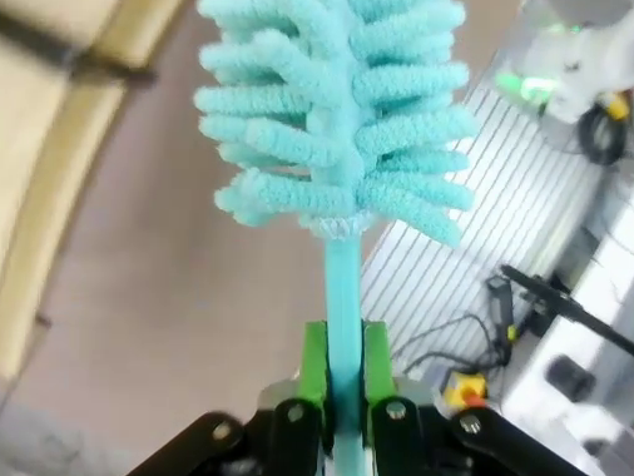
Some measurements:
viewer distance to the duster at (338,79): 10 centimetres
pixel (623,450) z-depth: 101 centimetres
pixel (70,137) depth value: 41 centimetres
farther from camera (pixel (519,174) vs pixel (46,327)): Pixel (519,174)
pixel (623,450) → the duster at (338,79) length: 144 centimetres
